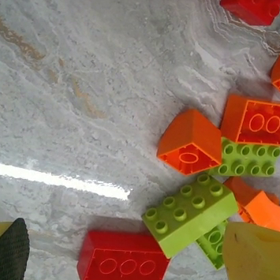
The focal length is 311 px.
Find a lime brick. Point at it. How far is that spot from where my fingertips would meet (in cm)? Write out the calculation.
Where the fingertips would meet: pixel (123, 239), depth ≈ 9.3 cm
Lime brick: pixel (190, 213), depth ≈ 21.7 cm
Forward = object depth - fingertip depth = 21.7 - 9.3 = 12.4 cm
Right of the fingertips ≈ 4.9 cm
Down from the fingertips ≈ 2.8 cm
Straight-line distance = √(forward² + right² + down²) = √(12.4² + 4.9² + 2.8²) = 13.6 cm
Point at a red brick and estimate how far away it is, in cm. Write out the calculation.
Pixel: (123, 259)
Edges: (79, 258), (166, 258)
Apparent size = 166 - 79 = 87 px
Real size ≈ 6.5 cm
Depth = focal length · real size / apparent size = 311 · 6.5 / 87 = 23.2 cm
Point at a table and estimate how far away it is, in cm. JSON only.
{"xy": [21, 91], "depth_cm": 18.2}
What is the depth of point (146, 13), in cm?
19.2
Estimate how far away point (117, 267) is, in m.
0.219
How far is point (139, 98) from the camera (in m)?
0.208
